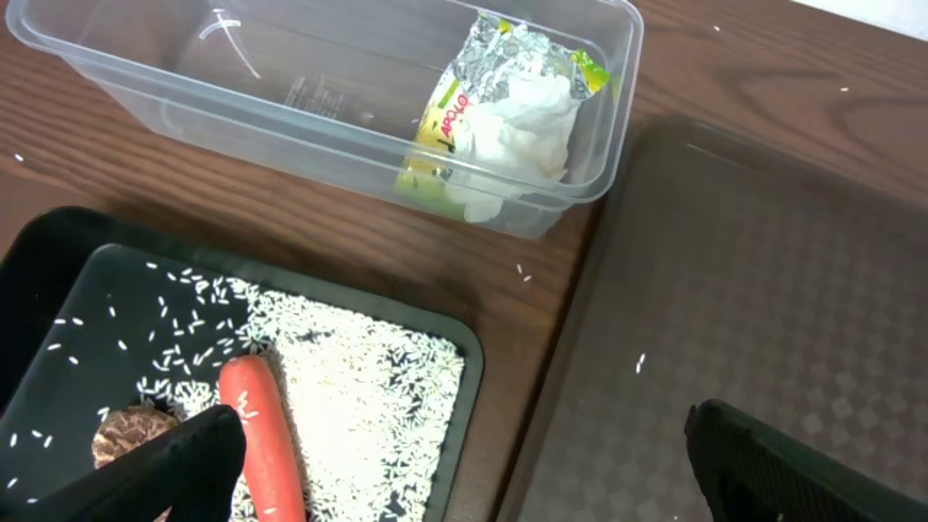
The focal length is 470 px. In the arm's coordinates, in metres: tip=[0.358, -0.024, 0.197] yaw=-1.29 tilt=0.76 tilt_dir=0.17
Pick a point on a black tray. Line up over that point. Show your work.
Black tray: at (76, 273)
Where the gripper would land: (430, 414)
Gap right in the image ~ -0.223 m
Gap up in the image ~ 0.081 m
Image right, in the arm's axes = (cos(yaw), sin(yaw)) = (cos(-1.29), sin(-1.29)) = (0.277, -0.961)
Image up, in the arm's axes = (-sin(yaw), cos(yaw)) = (0.961, 0.277)
Move = gap right * image right + gap up * image up = -0.223 * (0.277, -0.961) + 0.081 * (0.961, 0.277) = (0.016, 0.237) m
Goal = tip + move = (0.358, -0.024) + (0.016, 0.237) = (0.374, 0.213) m
Length of the move = sqrt(0.016**2 + 0.237**2) = 0.238 m
Lined up before moving (within 0.02 m)? 0.238 >= 0.02, so no
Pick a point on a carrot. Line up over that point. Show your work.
Carrot: at (250, 393)
Where the gripper would land: (430, 414)
Gap right in the image ~ -0.099 m
Gap up in the image ~ 0.010 m
Image right, in the arm's axes = (cos(yaw), sin(yaw)) = (cos(-1.29), sin(-1.29)) = (0.277, -0.961)
Image up, in the arm's axes = (-sin(yaw), cos(yaw)) = (0.961, 0.277)
Move = gap right * image right + gap up * image up = -0.099 * (0.277, -0.961) + 0.010 * (0.961, 0.277) = (-0.018, 0.098) m
Goal = tip + move = (0.358, -0.024) + (-0.018, 0.098) = (0.340, 0.074) m
Length of the move = sqrt((-0.018)**2 + 0.098**2) = 0.100 m
Lined up before moving (within 0.02 m)? 0.100 >= 0.02, so no
